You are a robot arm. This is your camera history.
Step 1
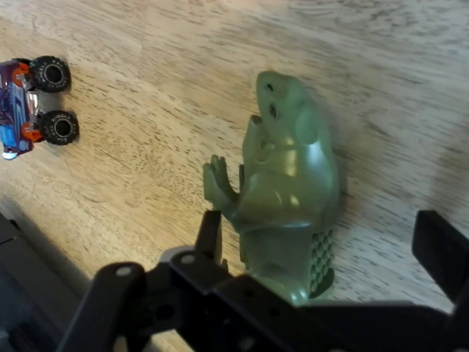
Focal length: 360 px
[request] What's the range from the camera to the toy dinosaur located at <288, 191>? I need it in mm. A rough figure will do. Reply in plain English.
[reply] From the lens, the toy dinosaur located at <288, 191> is about 150 millimetres away.
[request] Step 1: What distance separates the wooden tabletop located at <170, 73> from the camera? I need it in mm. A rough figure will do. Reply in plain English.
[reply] From where the picture was taken, the wooden tabletop located at <170, 73> is about 229 millimetres away.
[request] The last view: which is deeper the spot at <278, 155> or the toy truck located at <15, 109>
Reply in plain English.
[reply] Of the spot at <278, 155> and the toy truck located at <15, 109>, the more distant from the viewpoint is the toy truck located at <15, 109>.
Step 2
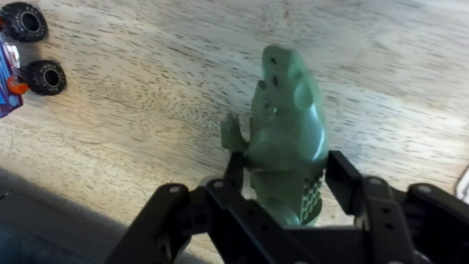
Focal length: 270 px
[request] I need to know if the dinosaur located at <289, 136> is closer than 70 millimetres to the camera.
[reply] No
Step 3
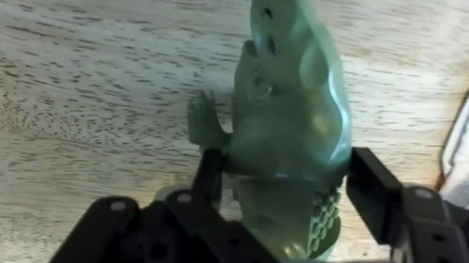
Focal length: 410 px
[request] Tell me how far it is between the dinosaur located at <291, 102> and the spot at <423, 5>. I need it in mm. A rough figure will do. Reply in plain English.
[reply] A straight line from the dinosaur located at <291, 102> to the spot at <423, 5> would be 90 millimetres long.
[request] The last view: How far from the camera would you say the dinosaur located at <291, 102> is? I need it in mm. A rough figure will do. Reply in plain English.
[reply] The picture puts the dinosaur located at <291, 102> at a depth of 143 millimetres.
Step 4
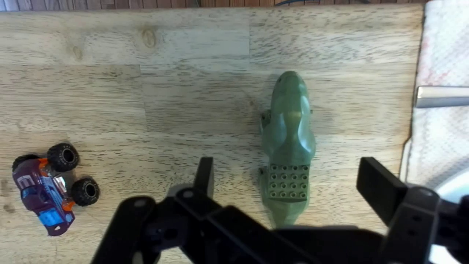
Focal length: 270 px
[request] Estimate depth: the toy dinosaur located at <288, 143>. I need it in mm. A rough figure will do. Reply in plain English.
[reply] From where the picture was taken, the toy dinosaur located at <288, 143> is about 205 millimetres away.
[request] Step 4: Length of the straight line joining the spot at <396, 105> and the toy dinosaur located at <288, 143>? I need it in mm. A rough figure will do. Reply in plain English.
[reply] Between the spot at <396, 105> and the toy dinosaur located at <288, 143>, the distance is 113 millimetres.
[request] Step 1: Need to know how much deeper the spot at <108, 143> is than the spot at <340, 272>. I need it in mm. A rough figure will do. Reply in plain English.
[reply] From the camera, the spot at <108, 143> is more distant than the spot at <340, 272> by 94 millimetres.
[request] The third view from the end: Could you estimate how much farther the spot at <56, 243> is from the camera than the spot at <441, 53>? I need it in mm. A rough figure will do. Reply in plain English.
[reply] The range offset of the spot at <56, 243> beyond the spot at <441, 53> is 80 millimetres.
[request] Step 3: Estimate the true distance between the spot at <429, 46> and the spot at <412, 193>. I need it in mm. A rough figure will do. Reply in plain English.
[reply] Measured point to point, the spot at <429, 46> and the spot at <412, 193> are 97 millimetres apart.
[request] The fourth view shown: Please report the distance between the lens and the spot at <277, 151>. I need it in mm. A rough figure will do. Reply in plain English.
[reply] The spot at <277, 151> has a depth from the camera of 212 millimetres.
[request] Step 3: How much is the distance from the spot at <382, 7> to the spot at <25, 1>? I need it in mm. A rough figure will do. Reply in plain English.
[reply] From the spot at <382, 7> to the spot at <25, 1> it is 154 millimetres.
